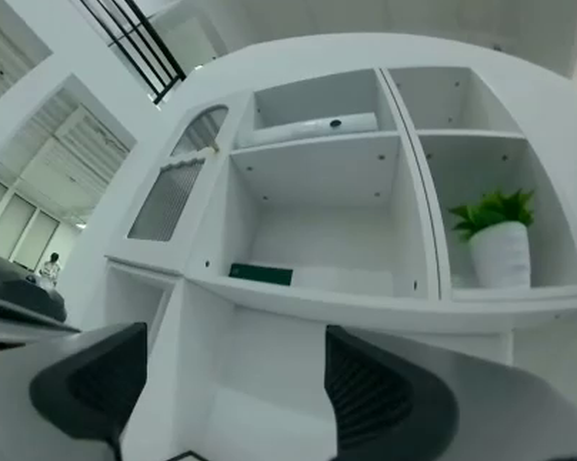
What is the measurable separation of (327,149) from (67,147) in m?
3.262

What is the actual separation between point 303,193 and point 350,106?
0.337 meters

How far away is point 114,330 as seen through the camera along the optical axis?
6.0 centimetres

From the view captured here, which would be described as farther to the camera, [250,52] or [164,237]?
[250,52]

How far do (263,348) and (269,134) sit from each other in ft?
1.700

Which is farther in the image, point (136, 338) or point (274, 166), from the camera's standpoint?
point (274, 166)

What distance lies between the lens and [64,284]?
32.36 inches

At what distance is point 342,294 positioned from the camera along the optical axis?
290mm

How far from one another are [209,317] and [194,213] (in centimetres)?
23.6

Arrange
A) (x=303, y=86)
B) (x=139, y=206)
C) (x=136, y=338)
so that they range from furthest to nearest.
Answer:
(x=303, y=86) > (x=139, y=206) > (x=136, y=338)

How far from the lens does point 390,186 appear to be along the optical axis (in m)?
0.526

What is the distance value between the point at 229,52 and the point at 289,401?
4263 mm

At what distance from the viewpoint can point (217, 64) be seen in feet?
6.107

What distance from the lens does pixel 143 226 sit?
451mm

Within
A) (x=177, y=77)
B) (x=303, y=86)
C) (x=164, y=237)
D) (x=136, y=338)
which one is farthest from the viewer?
(x=177, y=77)

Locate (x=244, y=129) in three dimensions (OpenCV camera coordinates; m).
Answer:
(-0.117, -0.297, 0.583)

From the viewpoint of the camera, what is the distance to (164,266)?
0.362 meters

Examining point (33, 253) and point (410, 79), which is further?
point (33, 253)

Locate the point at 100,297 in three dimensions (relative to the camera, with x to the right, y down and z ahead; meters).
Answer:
(-0.461, 0.179, 0.397)

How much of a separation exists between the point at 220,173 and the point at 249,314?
0.366 m

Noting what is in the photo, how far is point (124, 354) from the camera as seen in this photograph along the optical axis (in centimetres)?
5.7

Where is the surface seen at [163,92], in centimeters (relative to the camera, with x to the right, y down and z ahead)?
(-130.7, -157.2, 185.8)

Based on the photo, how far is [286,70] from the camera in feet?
4.025
